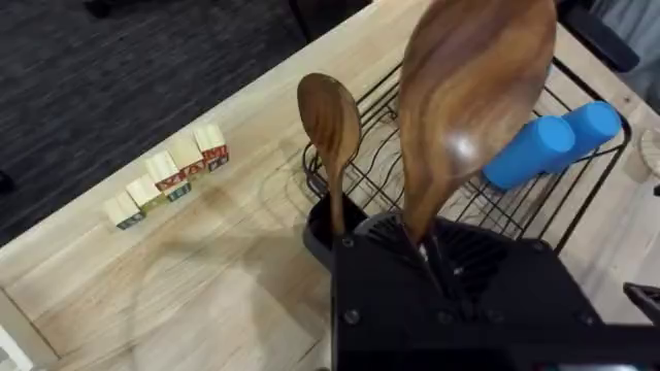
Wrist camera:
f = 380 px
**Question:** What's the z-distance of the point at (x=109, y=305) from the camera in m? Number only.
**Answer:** 0.415

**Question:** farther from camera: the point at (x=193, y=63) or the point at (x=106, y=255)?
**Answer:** point at (x=193, y=63)

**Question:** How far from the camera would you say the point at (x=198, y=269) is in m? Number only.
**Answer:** 0.445

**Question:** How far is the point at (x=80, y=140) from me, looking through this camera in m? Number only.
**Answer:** 1.329

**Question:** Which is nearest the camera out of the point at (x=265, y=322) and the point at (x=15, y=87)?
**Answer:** point at (x=265, y=322)

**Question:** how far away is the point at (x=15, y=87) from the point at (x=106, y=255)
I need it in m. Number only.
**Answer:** 1.332

